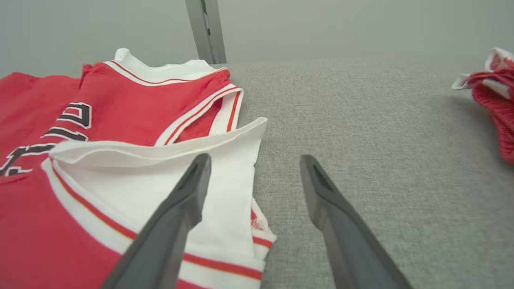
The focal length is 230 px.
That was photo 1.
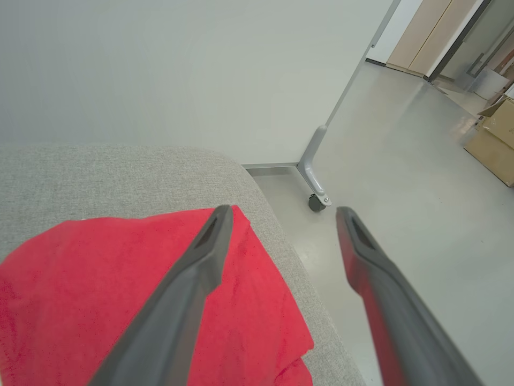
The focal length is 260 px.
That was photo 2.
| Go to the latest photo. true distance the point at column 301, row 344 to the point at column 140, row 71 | 21in |
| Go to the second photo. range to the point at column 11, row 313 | 6in |
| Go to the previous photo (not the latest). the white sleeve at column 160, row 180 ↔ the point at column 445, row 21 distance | 28in |
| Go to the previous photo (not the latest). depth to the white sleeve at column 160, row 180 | 6in |
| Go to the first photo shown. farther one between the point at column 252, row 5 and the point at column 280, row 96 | the point at column 252, row 5 |
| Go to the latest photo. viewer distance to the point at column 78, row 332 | 6in |
